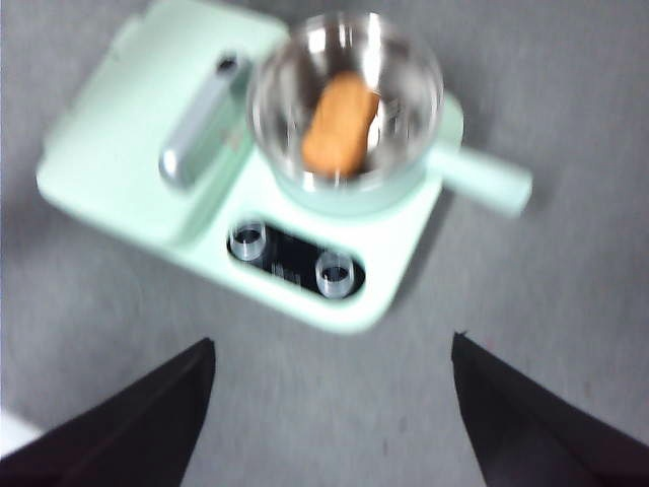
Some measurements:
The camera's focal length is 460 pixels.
more distant: the spot at pixel [6, 46] or the spot at pixel [243, 467] = the spot at pixel [6, 46]
depth to the spot at pixel [100, 28] = 584 mm
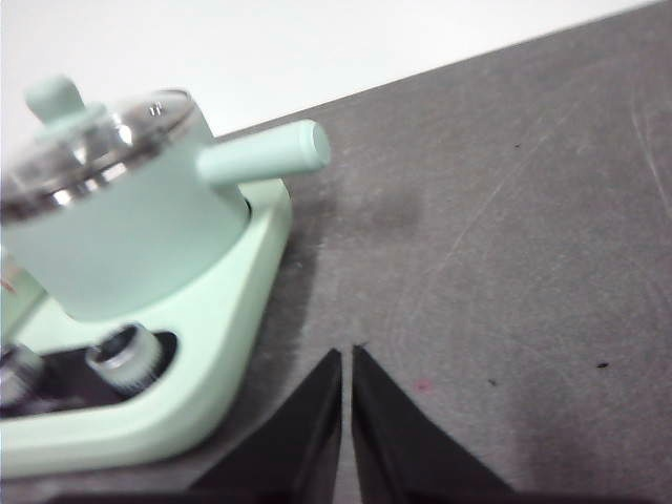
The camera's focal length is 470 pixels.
more distant: the spot at pixel [342, 253] or the spot at pixel [245, 32] = the spot at pixel [245, 32]
depth to the spot at pixel [385, 360] = 279 mm
